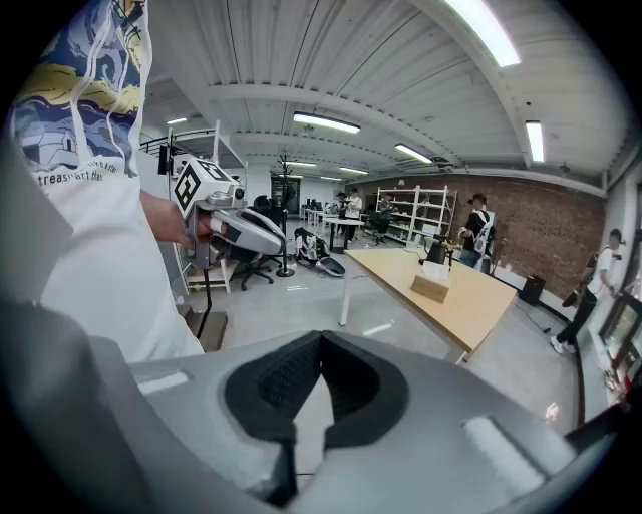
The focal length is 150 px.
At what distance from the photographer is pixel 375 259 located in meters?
1.03

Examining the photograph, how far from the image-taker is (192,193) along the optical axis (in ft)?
0.49

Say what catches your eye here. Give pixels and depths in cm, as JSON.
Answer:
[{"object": "tissue box", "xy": [433, 287], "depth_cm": 56.7}]

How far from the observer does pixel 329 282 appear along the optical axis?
2.20m

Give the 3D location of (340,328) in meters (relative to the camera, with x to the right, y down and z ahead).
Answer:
(0.176, 0.698, 1.364)

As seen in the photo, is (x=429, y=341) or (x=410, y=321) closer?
(x=429, y=341)

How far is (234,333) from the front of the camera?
1154 mm

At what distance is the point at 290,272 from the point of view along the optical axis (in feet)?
7.64

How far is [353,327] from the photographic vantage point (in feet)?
4.55

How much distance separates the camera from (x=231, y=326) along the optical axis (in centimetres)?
122.3

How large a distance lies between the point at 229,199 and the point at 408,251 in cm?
145.7

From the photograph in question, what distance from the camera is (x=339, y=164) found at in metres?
5.21

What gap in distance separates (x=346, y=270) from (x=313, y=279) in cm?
105.7

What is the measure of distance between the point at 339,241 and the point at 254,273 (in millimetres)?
2583

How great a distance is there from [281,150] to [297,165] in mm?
855

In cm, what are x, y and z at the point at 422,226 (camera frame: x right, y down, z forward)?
(314.8, -92.9, 418.5)

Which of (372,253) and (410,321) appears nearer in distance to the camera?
(372,253)

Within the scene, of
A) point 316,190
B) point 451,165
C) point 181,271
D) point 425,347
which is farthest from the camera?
point 316,190
